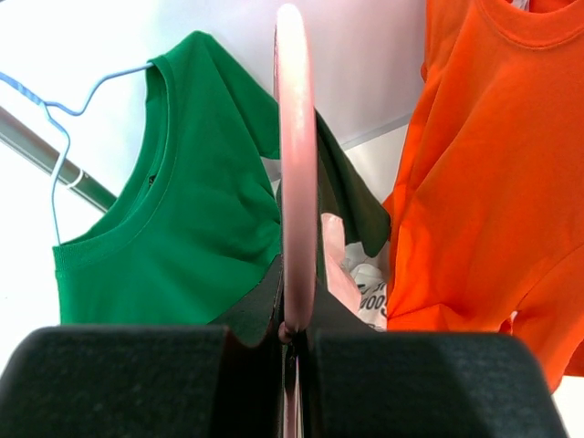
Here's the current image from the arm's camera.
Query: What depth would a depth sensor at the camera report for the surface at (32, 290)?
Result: Around 77.8 cm
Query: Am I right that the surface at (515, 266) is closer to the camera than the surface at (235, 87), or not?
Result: Yep
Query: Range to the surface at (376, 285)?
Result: Around 50.6 cm
